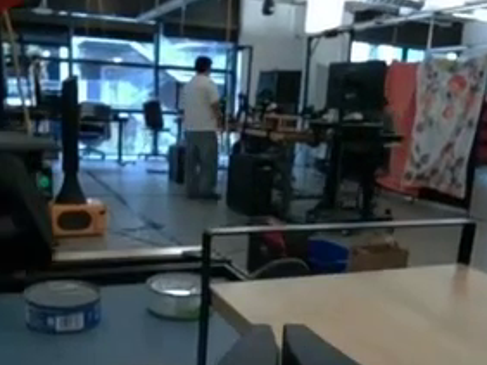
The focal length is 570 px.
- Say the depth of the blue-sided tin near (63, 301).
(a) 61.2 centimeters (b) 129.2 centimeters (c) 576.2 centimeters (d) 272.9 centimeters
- (a) 61.2 centimeters
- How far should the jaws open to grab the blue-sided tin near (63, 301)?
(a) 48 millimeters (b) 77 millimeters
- (b) 77 millimeters
